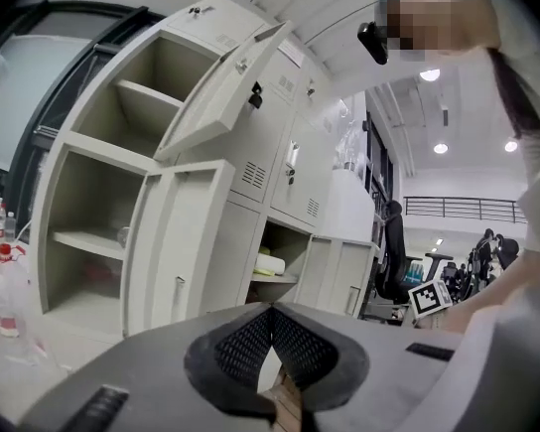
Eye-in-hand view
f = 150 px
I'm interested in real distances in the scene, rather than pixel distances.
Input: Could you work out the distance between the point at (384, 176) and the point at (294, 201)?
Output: 5.185m
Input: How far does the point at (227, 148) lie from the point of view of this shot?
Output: 0.396m
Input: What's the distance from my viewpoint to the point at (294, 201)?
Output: 0.548m
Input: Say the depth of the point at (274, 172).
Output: 0.494m
